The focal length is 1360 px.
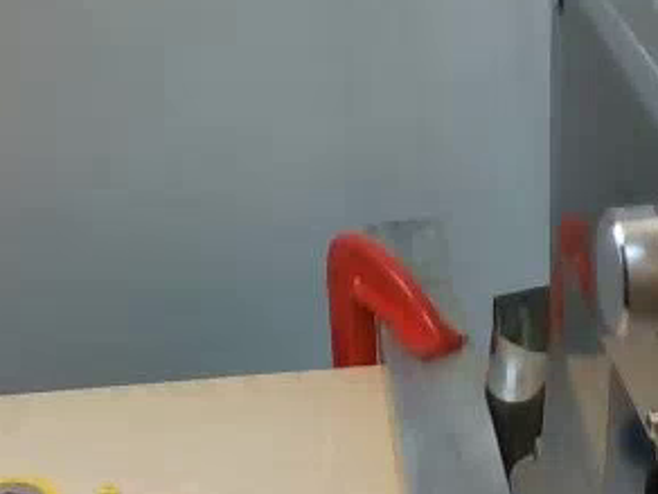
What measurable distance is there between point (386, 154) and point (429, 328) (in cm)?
14.9

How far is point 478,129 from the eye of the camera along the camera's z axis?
0.85m

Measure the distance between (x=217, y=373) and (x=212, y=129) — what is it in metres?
0.18

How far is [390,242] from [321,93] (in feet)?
0.33

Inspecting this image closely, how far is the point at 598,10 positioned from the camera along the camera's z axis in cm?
44.3

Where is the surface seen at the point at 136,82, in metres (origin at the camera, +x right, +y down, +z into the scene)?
(-0.115, -0.098, 0.846)

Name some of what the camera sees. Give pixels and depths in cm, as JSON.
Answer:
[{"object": "red clamp", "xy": [384, 294], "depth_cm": 78.5}]

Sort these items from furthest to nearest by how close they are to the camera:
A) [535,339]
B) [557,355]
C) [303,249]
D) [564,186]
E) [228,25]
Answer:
[303,249]
[228,25]
[535,339]
[557,355]
[564,186]

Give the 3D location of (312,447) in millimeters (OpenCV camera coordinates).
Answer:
(-10, 114, 774)

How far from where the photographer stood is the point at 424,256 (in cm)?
84.7

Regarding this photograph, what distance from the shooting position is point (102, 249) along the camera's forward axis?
902 mm

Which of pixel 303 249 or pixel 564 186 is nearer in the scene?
pixel 564 186

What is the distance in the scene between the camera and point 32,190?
882 millimetres

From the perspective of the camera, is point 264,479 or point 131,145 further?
point 131,145

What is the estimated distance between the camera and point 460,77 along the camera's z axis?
0.84 meters

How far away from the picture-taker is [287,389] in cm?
82.6

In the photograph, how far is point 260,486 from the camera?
2.450ft

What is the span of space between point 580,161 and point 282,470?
340 mm
